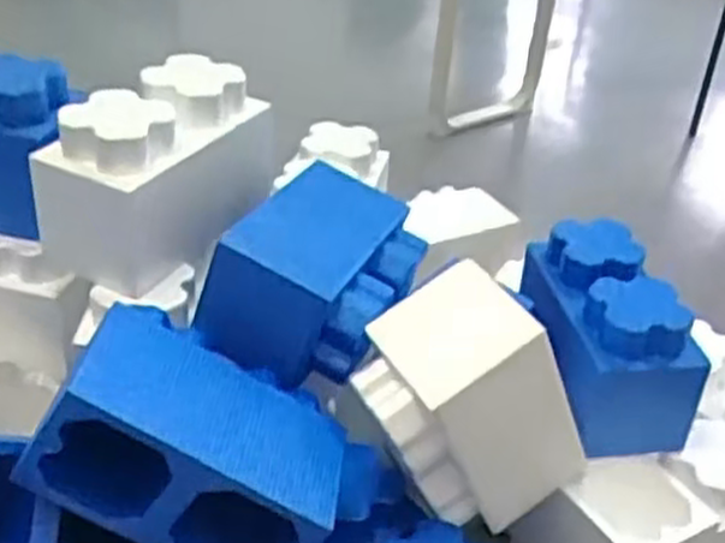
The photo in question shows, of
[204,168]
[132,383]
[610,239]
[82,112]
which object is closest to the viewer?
[132,383]

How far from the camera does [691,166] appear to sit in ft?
8.187

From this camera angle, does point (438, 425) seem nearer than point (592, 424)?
Yes

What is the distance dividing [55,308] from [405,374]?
0.505 metres

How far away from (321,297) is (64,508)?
36.2 centimetres

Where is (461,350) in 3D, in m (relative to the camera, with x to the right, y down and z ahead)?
(0.107, 0.086, 1.031)

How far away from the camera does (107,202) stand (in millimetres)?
1113

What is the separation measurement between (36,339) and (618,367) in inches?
30.55

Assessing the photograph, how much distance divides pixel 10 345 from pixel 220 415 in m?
0.475

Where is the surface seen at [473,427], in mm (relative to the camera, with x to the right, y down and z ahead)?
(123, 174, 1058)

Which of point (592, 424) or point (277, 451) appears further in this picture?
point (592, 424)

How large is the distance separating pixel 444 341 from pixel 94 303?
0.431 metres

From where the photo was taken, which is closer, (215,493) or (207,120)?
(215,493)

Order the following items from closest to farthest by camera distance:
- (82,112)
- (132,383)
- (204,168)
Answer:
(132,383) < (82,112) < (204,168)

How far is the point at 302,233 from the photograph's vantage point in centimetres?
119.0

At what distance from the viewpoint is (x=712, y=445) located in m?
1.290

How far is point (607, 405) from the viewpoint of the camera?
1217mm

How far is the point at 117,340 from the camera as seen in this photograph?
0.966 meters

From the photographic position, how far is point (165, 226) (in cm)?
116.3

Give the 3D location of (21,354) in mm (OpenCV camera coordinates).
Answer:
(-472, 116, 1307)

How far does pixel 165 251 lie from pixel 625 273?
602 mm

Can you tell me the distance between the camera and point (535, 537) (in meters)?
1.243

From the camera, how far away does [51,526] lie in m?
0.992
